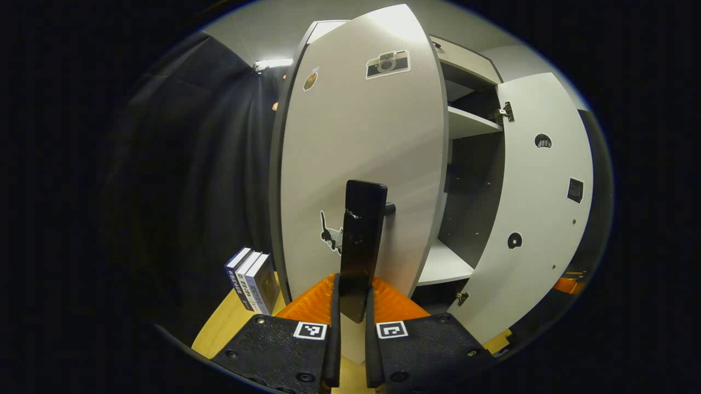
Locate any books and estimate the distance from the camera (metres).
(x=252, y=278), 0.435 m

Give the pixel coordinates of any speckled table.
not visible

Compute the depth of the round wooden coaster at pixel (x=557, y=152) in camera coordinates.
not found

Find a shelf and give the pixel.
(x=446, y=262)

